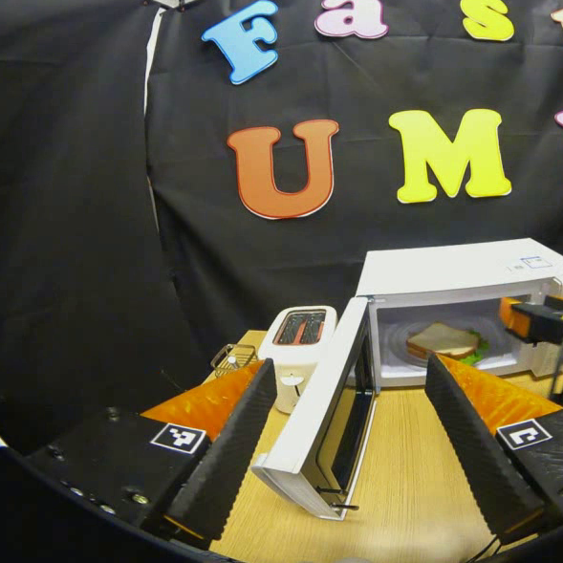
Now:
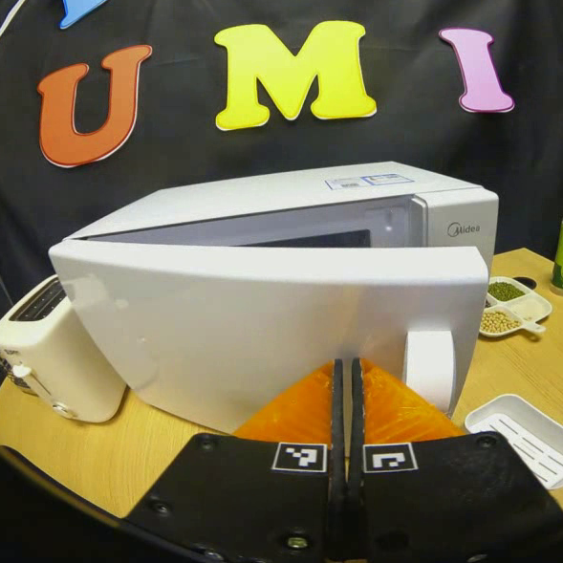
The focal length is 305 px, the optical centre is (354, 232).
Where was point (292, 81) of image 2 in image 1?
[451, 165]
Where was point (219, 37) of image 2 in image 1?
[392, 121]
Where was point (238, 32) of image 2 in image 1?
[406, 117]
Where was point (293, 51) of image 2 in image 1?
[451, 137]
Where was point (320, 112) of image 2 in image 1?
[472, 191]
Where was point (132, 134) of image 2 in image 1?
[330, 198]
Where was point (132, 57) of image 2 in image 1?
[322, 131]
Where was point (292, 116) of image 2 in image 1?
[452, 194]
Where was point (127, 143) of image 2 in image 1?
[326, 206]
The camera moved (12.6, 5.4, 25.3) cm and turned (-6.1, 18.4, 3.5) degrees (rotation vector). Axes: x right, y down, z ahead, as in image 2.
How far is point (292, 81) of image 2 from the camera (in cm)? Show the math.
Match in image 1: (451, 165)
Lens distortion: too large to triangulate
Depth by eye ≈ 57.1 cm
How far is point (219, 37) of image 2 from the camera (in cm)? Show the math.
Match in image 1: (392, 121)
Lens distortion: too large to triangulate
Depth by eye ≈ 48.9 cm
